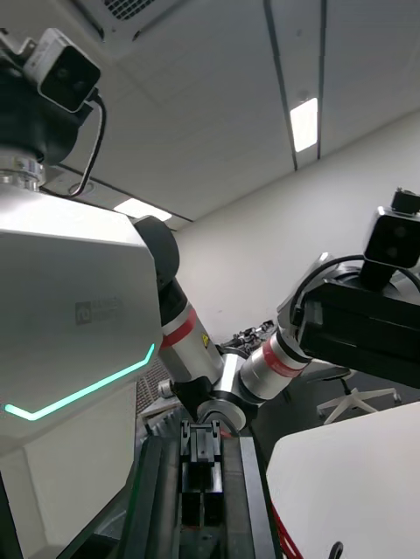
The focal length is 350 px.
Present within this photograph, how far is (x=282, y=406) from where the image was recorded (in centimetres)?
352.9

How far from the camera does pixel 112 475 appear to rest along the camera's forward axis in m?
0.277

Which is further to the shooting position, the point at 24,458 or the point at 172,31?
the point at 172,31

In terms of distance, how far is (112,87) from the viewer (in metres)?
2.156

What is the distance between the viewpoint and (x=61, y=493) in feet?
0.743

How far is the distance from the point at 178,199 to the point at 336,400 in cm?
288.2

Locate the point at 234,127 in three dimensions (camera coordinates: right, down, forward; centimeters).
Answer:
(27.6, -142.5, 317.7)

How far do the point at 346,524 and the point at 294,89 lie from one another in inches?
124.22

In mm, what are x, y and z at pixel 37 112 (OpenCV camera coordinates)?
(-131, -132, 266)

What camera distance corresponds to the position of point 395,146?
439.6 cm

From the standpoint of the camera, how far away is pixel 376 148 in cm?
447.8

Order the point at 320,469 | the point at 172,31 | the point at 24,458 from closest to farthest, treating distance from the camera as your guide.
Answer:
the point at 24,458 → the point at 320,469 → the point at 172,31

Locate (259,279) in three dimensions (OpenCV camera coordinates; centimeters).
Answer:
(77.5, -0.7, 493.0)

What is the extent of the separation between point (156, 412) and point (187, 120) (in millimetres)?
2394

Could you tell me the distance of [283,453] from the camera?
1.016 m

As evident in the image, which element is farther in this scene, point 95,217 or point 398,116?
point 398,116

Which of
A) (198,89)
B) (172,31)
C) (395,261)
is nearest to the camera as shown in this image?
(395,261)

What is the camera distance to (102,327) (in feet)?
0.847

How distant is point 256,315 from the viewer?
4.899m

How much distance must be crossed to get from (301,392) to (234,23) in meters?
3.324

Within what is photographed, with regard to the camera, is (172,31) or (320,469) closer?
(320,469)

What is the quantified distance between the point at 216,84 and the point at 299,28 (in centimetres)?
64.7

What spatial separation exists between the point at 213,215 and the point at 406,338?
5131mm
